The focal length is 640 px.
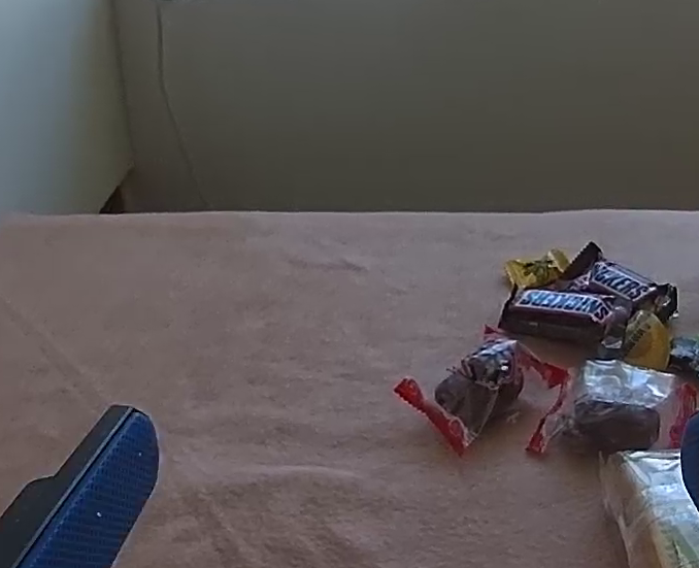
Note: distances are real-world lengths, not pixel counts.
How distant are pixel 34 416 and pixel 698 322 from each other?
0.407 meters

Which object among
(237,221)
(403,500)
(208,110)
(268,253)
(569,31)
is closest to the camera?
(403,500)

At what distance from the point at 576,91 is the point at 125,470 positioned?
84.1 centimetres

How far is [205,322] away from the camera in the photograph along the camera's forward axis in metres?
0.390

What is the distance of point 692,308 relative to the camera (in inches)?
14.85

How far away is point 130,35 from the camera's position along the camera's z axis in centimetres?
77.8

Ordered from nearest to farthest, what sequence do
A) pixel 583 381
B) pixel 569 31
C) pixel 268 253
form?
pixel 583 381
pixel 268 253
pixel 569 31

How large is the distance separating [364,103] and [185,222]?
41.1 centimetres

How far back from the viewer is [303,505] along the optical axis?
0.905ft

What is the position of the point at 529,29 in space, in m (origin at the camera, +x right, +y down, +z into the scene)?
(0.232, -0.333, 0.760)

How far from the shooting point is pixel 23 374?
0.347 metres

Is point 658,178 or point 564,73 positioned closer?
point 564,73

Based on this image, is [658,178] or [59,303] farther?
[658,178]

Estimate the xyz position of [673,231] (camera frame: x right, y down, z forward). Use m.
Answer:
(0.257, -0.039, 0.457)

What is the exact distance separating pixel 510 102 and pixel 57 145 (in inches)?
23.01

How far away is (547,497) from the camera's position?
0.895ft

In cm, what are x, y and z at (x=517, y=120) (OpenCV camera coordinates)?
(22.9, -22.5, 83.1)

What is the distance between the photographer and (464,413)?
0.999 feet

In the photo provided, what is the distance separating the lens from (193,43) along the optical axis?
2.568ft

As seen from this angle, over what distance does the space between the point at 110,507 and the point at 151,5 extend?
804mm

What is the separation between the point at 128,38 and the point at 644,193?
791 mm

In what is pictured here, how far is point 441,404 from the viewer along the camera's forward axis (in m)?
0.316

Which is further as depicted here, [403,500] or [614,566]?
[403,500]
